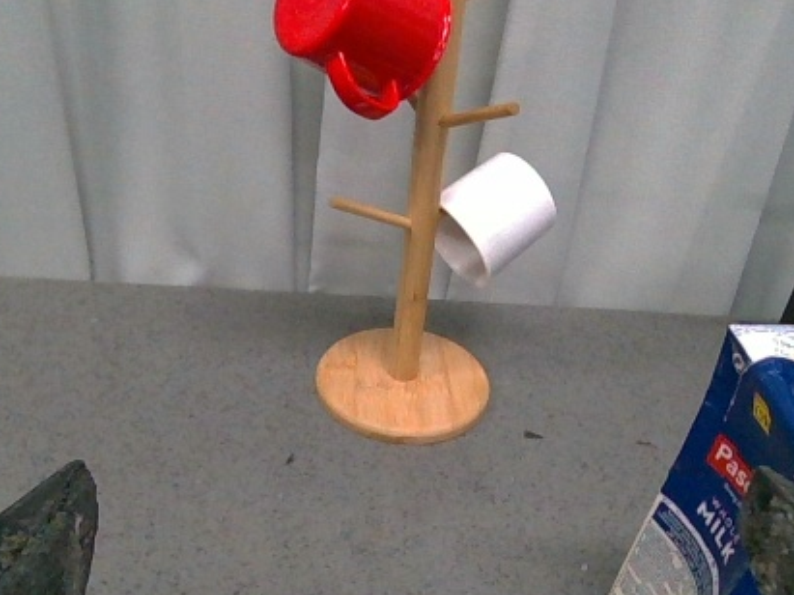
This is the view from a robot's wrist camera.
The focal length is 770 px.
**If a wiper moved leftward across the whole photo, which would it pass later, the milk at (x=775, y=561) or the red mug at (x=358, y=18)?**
the red mug

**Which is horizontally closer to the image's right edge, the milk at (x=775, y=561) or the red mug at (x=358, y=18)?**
the milk

